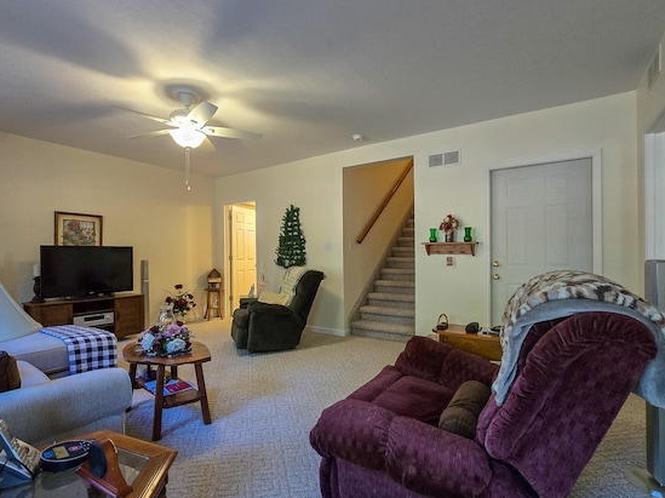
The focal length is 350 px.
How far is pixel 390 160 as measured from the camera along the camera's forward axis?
181 inches

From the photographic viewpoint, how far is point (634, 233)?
10.5 ft

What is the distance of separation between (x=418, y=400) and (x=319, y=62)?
92.0 inches

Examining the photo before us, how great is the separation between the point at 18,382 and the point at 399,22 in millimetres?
2756

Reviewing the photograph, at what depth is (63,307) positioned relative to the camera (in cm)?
403

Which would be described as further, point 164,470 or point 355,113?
point 355,113

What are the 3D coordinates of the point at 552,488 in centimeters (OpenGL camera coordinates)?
(68, -74, -109)

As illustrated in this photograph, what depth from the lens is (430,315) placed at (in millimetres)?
4242

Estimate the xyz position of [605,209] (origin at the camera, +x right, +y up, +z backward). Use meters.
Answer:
(2.50, 0.36, -3.31)

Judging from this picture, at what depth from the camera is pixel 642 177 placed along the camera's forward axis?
3002 mm

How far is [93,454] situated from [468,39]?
9.47ft

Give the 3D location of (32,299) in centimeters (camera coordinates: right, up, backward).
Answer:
(-362, -62, -415)

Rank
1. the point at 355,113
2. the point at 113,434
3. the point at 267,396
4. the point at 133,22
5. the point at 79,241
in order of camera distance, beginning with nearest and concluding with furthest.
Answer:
the point at 113,434 < the point at 133,22 < the point at 267,396 < the point at 355,113 < the point at 79,241

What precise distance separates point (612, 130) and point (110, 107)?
4.53m

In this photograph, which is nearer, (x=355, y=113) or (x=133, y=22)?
(x=133, y=22)

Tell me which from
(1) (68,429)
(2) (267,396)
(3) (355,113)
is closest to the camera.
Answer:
(1) (68,429)

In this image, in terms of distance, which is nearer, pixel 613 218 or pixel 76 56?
pixel 76 56

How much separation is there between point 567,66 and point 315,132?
7.89ft

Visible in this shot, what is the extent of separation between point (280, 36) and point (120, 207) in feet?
13.0

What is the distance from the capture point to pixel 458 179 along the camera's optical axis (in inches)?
160

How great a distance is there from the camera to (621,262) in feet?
10.7

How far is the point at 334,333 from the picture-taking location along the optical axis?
4.96m

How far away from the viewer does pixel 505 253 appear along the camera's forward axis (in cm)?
383
